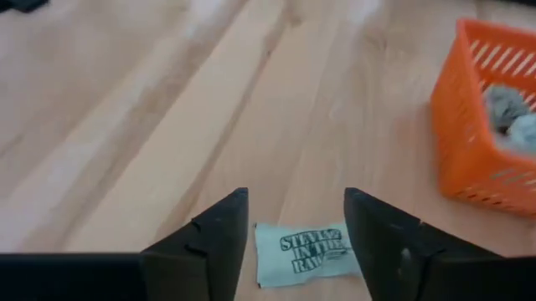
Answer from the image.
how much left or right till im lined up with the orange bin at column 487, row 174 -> Just about 3.7 inches to the right.
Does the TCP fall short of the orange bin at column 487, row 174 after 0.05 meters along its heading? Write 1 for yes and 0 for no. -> 0
